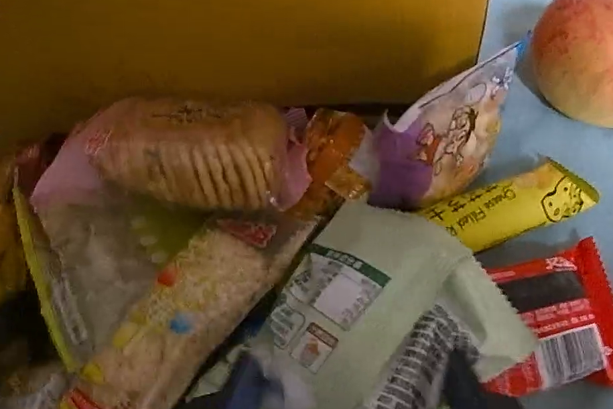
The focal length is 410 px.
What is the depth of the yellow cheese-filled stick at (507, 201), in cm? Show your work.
Real span ≈ 2.3 cm
Opposite edges: (499, 180), (521, 235)
Apparent span = √((521 - 499)² + (235 - 180)²) = 59 px
Distance from the camera = focal length · real span / apparent span = 410 · 2.3 / 59 = 16.0 cm
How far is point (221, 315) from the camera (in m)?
0.124
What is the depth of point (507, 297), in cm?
14.1
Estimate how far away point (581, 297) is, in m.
0.139
